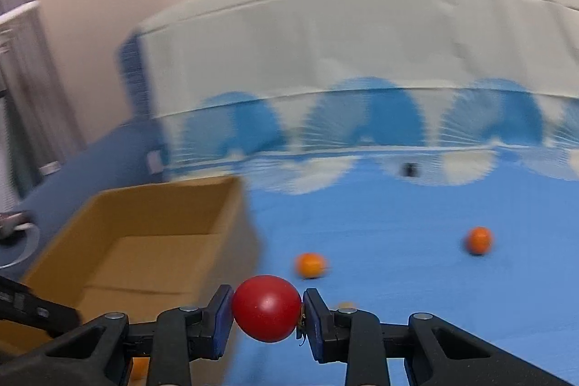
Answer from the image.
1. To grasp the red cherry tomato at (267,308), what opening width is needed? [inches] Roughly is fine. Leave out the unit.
1
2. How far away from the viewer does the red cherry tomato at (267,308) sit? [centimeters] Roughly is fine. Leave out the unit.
12
